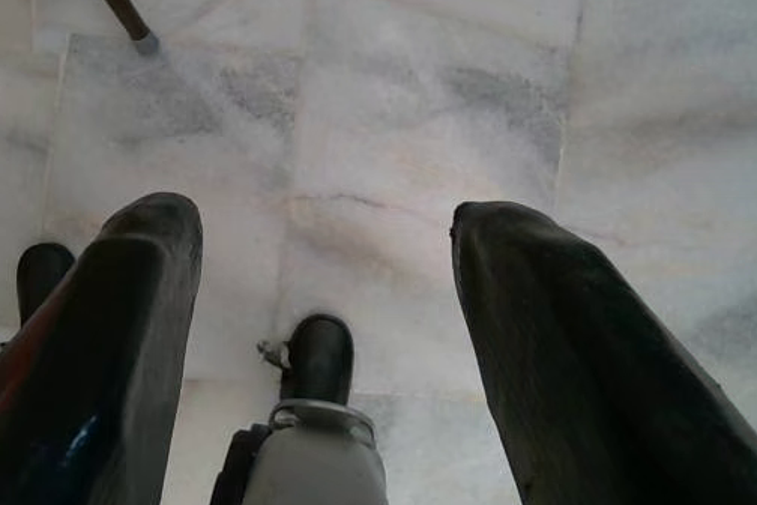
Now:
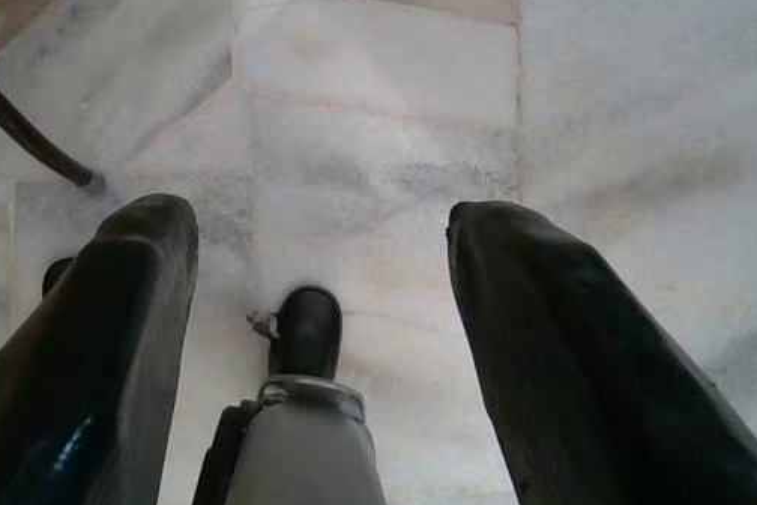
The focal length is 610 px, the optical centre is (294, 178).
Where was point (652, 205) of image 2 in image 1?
[701, 142]
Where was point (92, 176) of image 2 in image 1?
[148, 34]
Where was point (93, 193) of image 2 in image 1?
[146, 53]
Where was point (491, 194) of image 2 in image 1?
[538, 109]
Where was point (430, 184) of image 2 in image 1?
[479, 89]
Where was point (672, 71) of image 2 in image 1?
[739, 13]
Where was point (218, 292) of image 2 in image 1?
[254, 167]
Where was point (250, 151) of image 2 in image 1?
[305, 33]
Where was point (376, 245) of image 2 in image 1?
[417, 142]
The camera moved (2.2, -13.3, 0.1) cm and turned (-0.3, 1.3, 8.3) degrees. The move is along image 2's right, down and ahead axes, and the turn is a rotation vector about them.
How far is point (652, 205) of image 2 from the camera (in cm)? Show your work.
In image 1: (701, 142)
Lens distortion: small
Without the rotation = (701, 142) rotated by (0.3, -1.3, -8.3) degrees = (672, 83)
Parallax in y = 83 − 205 = -122 px
Pixels from centre = 83 − 178 = -95 px
Depth = (focal length × move down − pixels from centre × move ahead) / parallax = (610 × (-13.3) − (-95) × 0.1) / (-122) = (-8113 − (-9.5)) / (-122) = -8103.5 / (-122) = 66.4 cm
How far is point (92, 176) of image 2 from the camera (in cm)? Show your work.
In image 1: (148, 34)
Lens distortion: small
Without the rotation = (148, 34) rotated by (0.3, -1.3, -8.3) degrees = (113, 54)
Parallax in y = 54 − 176 = -122 px
Pixels from centre = 54 − 178 = -124 px
Depth = (focal length × move down − pixels from centre × move ahead) / parallax = (610 × (-13.3) − (-124) × 0.1) / (-122) = (-8113 − (-12.4)) / (-122) = -8100.6 / (-122) = 66.4 cm
